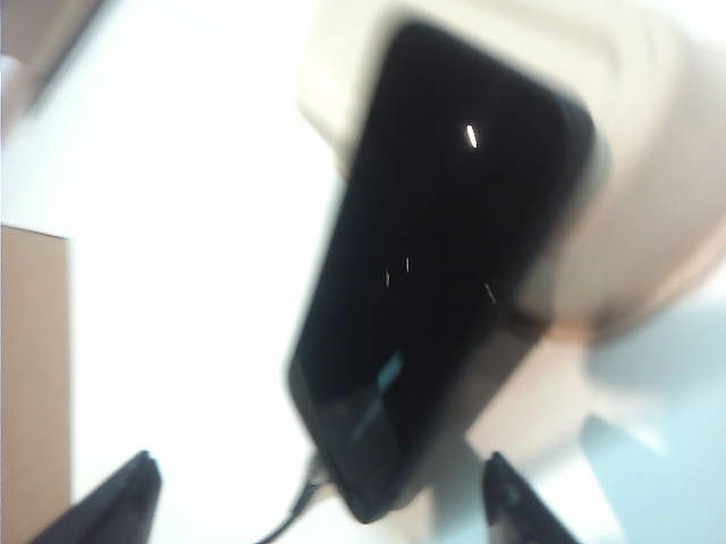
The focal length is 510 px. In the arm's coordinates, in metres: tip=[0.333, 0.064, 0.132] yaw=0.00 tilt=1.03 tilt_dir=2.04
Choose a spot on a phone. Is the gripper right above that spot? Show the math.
Phone: pixel (472, 153)
Where the gripper would land: (545, 461)
Gap right in the picture ≈ 0.015 m, ignoring height (the point only appears left of the landing spot because of the viewpoint)
Gap up in the picture ≈ 0.080 m
Picture right, in the arm's axes = (cos(yaw), sin(yaw)) = (cos(0.00), sin(0.00)) = (1.000, 0.000)
Picture up, in the arm's axes = (-sin(yaw), cos(yaw)) = (0.000, 1.000)
Move = gap right · picture right + gap up · picture up = 0.015 · (1.000, 0.000) + 0.080 · (0.000, 1.000) = (0.015, 0.080) m
Target = tip + move = (0.333, 0.064) + (0.015, 0.080) = (0.348, 0.144) m
Length of the move = √(0.015² + 0.080²) = 0.081 m
Lined up (within 0.02 m)? 0.081 ≥ 0.02, so no
